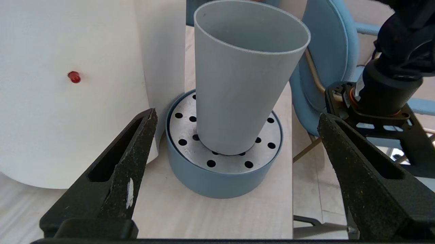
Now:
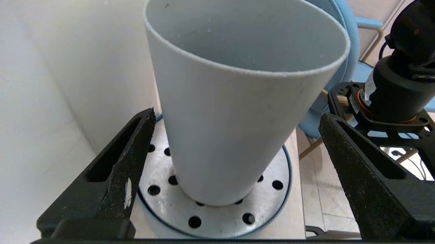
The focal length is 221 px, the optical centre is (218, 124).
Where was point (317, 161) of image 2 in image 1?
[319, 160]
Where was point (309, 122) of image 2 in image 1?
[311, 120]
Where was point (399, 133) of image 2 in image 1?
[384, 126]
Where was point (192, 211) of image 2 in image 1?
[209, 157]
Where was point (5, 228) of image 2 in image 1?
[90, 153]
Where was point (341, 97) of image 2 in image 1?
[337, 96]
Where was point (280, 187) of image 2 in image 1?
[274, 147]
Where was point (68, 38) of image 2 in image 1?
[149, 31]
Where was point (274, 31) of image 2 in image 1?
[271, 32]
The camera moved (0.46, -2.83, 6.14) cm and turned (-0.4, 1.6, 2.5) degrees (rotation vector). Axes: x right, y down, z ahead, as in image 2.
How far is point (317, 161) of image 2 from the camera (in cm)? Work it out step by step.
In image 1: (319, 160)
Lens distortion: small
Without the rotation = (319, 160) rotated by (0.4, -1.6, -2.5) degrees = (313, 154)
Shift in y = 154 - 161 = -7 px, too small to triangulate
Depth ≈ 121.3 cm
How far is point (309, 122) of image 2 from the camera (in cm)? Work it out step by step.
In image 1: (311, 120)
Lens distortion: small
Without the rotation = (311, 120) rotated by (0.4, -1.6, -2.5) degrees = (304, 115)
Shift in y = 115 - 122 = -7 px, too small to triangulate
Depth ≈ 79.4 cm
